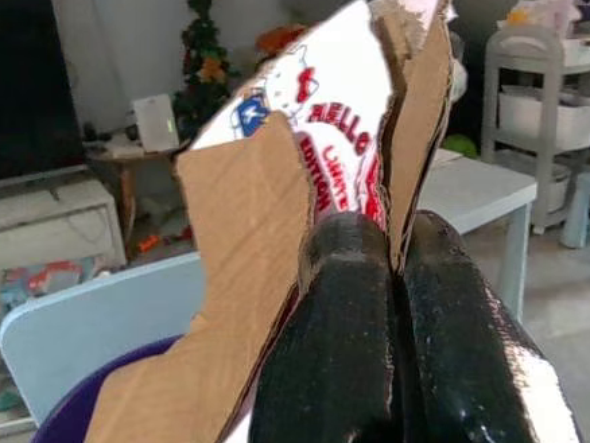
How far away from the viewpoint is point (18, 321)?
0.638m

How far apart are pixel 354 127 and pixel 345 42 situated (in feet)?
0.101

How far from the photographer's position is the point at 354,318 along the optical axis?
0.063m

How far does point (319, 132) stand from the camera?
0.153 metres

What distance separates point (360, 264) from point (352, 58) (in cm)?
9.2

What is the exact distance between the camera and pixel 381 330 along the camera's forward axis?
0.206 ft

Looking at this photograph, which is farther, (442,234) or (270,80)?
(270,80)

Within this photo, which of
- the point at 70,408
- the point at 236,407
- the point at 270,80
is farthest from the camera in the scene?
the point at 70,408

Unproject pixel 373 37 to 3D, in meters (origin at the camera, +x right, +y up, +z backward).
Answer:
(0.021, 0.050, -0.145)

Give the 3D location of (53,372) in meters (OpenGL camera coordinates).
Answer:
(-0.276, -0.173, -0.661)

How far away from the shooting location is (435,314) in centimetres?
6.6

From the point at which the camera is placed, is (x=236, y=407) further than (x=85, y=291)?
No

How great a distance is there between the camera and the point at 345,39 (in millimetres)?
155

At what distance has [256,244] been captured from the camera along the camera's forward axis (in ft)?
0.539

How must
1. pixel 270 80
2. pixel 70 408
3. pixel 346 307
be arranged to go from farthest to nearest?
pixel 70 408 → pixel 270 80 → pixel 346 307

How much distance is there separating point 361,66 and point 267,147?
40 millimetres

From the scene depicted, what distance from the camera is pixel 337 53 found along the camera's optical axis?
156mm

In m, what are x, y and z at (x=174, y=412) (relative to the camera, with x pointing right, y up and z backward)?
(-0.034, -0.055, -0.164)

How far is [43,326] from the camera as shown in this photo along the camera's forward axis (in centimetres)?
64.7

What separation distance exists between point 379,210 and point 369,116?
0.120 ft

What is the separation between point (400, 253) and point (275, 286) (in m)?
0.071

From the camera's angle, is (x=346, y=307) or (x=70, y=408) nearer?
(x=346, y=307)
